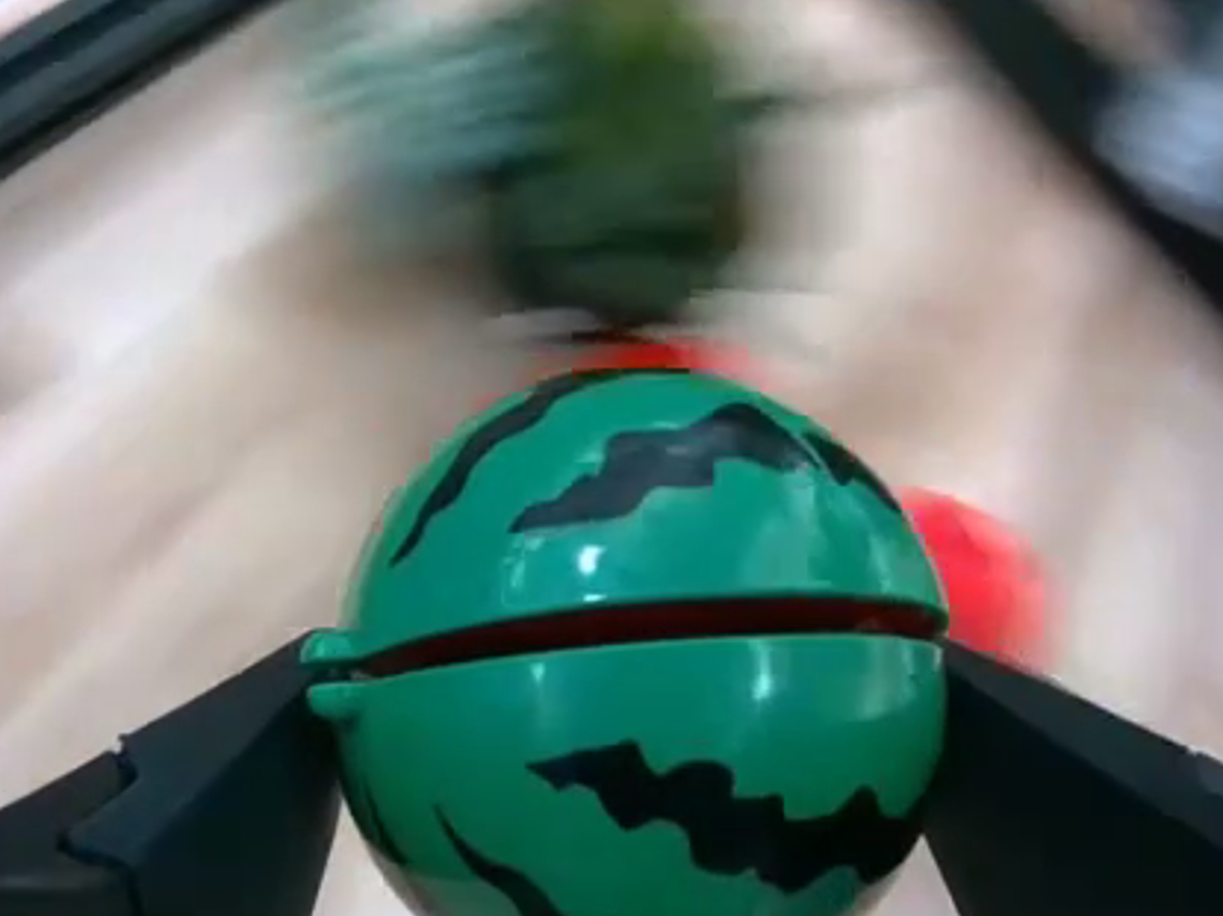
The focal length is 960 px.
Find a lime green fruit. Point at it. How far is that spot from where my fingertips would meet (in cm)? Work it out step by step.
Where the fingertips would meet: pixel (621, 673), depth: about 11.0 cm
Lime green fruit: pixel (632, 699), depth: about 7.4 cm
Ahead = object depth - fingertip depth = 7.4 - 11.0 = -3.6 cm
Right of the fingertips: about -0.2 cm
Down from the fingertips: about -0.4 cm
Distance = sqrt(ahead^2 + right^2 + down^2) = sqrt((-3.6)^2 + (-0.2)^2 + (-0.4)^2) = 3.6 cm
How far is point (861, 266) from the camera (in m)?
0.38
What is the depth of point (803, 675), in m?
0.08
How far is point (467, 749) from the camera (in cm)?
7.7
